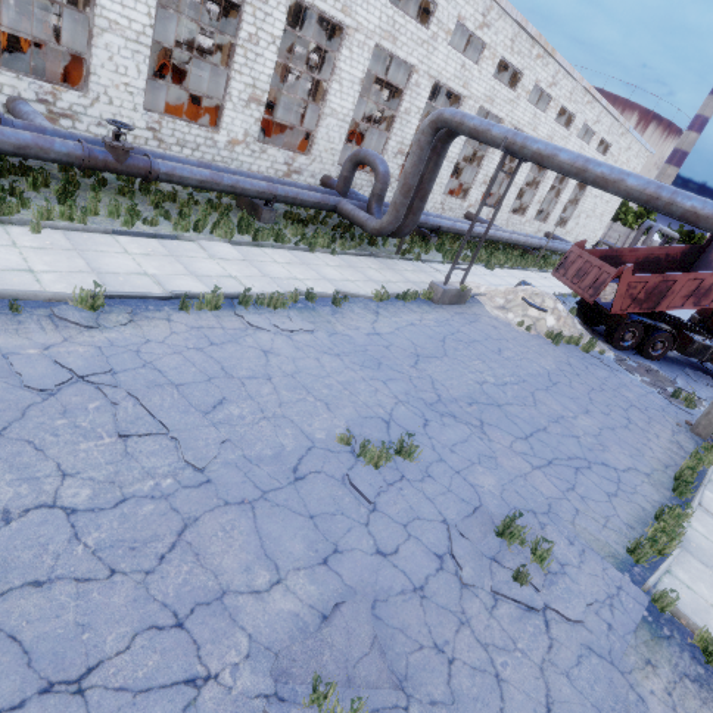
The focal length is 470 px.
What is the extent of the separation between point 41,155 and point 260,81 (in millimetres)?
9608

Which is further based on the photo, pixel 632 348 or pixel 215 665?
pixel 632 348

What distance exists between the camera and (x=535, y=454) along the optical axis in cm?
901

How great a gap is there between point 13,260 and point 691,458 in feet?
48.0

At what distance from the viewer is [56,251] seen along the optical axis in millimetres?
9330

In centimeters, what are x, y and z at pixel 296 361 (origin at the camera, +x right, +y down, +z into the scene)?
(-111, 11, 889)

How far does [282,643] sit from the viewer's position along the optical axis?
4.34 m

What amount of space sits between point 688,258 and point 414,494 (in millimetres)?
19717

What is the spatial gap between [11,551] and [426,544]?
14.5 ft

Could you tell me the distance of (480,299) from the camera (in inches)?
687

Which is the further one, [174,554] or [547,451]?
[547,451]

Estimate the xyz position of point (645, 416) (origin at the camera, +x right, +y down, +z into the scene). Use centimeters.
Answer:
(818, 169, 1308)

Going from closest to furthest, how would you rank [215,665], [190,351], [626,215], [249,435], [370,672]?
[215,665]
[370,672]
[249,435]
[190,351]
[626,215]

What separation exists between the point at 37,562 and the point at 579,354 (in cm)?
1598

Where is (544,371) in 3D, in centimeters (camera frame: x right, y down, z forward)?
(535, 45, 1326)

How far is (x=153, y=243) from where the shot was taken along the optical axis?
11.3 m

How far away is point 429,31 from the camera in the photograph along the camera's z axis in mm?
21676

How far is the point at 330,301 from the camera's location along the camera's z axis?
12148 mm

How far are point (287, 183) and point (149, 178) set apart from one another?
18.1ft

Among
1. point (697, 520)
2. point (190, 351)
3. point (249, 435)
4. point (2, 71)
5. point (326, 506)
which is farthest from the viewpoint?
point (2, 71)

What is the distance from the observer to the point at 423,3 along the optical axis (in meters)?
27.4

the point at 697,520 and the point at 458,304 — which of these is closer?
the point at 697,520

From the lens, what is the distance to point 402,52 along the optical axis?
21.4 meters
